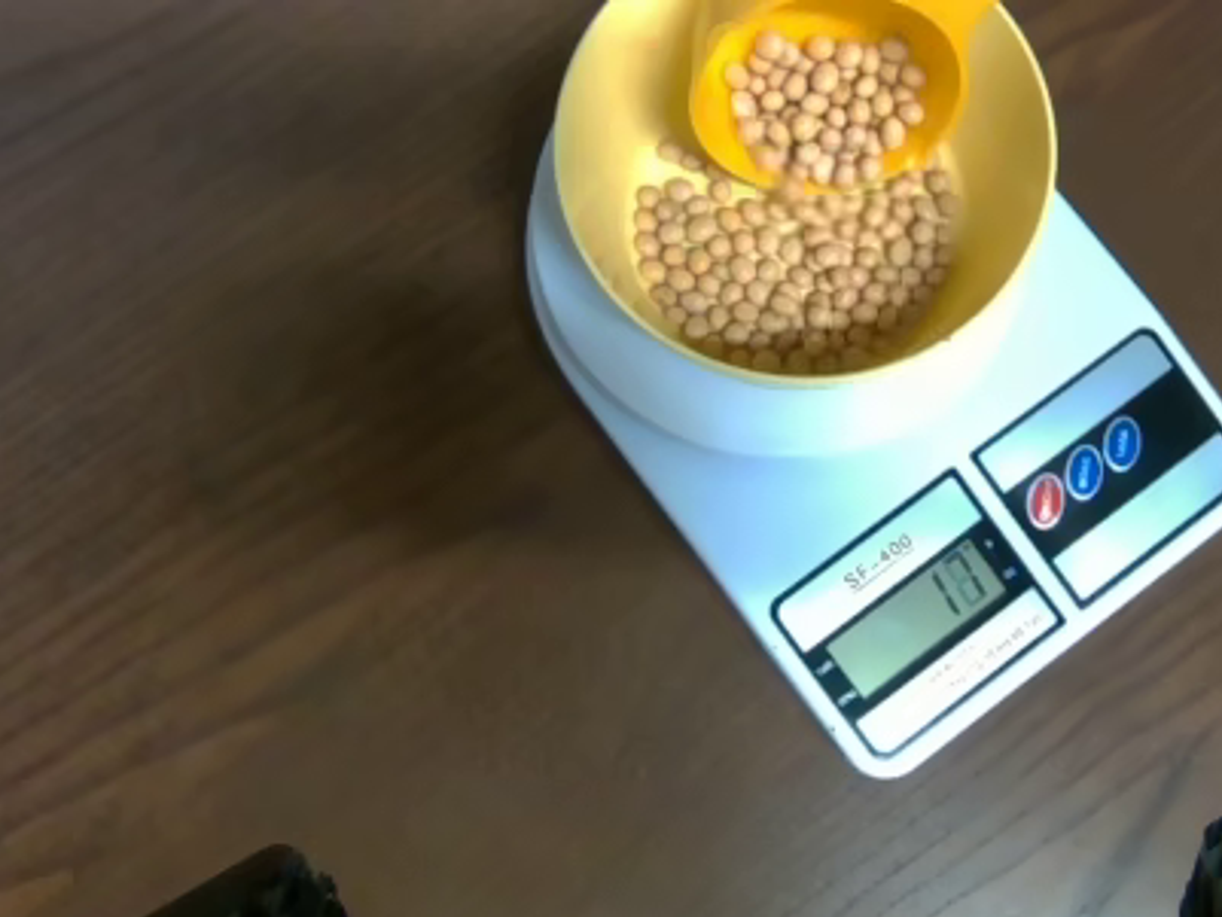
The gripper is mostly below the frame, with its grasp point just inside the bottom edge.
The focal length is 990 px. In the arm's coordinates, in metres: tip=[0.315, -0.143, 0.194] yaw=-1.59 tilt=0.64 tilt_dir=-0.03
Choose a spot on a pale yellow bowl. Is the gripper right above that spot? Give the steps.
Pale yellow bowl: at (623, 95)
Spot straight below the gripper: (752, 787)
Gap right in the picture ≈ -0.034 m
Gap up in the picture ≈ 0.173 m
Picture right, in the arm's axes = (cos(yaw), sin(yaw)) = (cos(-1.59), sin(-1.59)) = (-0.019, -1.000)
Picture up, in the arm's axes = (-sin(yaw), cos(yaw)) = (1.000, -0.019)
Move = gap right · picture right + gap up · picture up = -0.034 · (-0.019, -1.000) + 0.173 · (1.000, -0.019) = (0.174, 0.031) m
Goal = tip + move = (0.315, -0.143) + (0.174, 0.031) = (0.489, -0.112) m
Length of the move = √(0.174² + 0.031²) = 0.177 m
Lined up (within 0.02 m)? 0.177 ≥ 0.02, so no
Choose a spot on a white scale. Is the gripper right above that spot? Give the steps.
White scale: at (921, 559)
Spot straight below the gripper: (752, 787)
Gap right in the picture ≈ 0.048 m
Gap up in the picture ≈ 0.066 m
Picture right, in the arm's axes = (cos(yaw), sin(yaw)) = (cos(-1.59), sin(-1.59)) = (-0.019, -1.000)
Picture up, in the arm's axes = (-sin(yaw), cos(yaw)) = (1.000, -0.019)
Move = gap right · picture right + gap up · picture up = 0.048 · (-0.019, -1.000) + 0.066 · (1.000, -0.019) = (0.065, -0.049) m
Goal = tip + move = (0.315, -0.143) + (0.065, -0.049) = (0.380, -0.192) m
Length of the move = √(0.065² + (-0.049)²) = 0.081 m
Lined up (within 0.02 m)? 0.081 ≥ 0.02, so no
